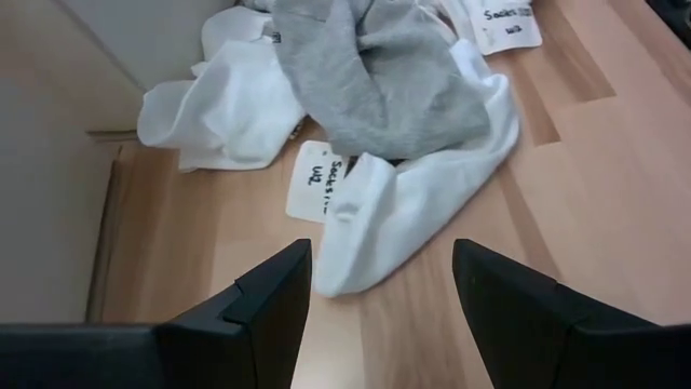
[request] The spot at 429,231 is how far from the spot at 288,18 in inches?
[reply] 6.8 inches
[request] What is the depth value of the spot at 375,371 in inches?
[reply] 6.6 inches
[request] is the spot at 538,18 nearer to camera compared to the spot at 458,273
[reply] no
